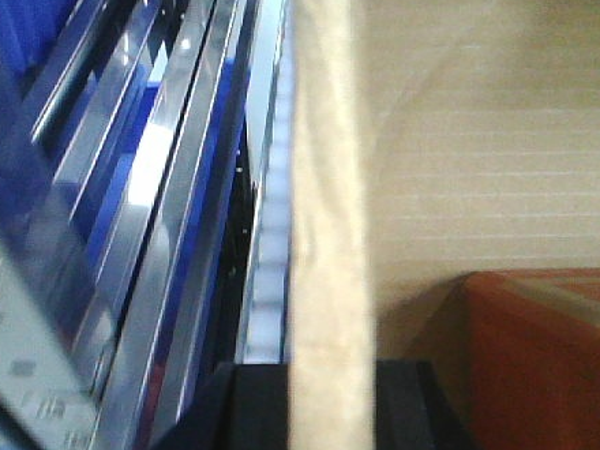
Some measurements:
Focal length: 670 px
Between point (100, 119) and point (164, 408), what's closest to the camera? point (164, 408)
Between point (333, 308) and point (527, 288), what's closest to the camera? point (333, 308)
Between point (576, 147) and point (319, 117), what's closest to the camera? point (319, 117)
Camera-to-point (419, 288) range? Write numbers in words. two hundred fifty-six millimetres
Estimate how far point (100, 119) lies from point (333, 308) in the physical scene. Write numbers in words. six hundred fifteen millimetres
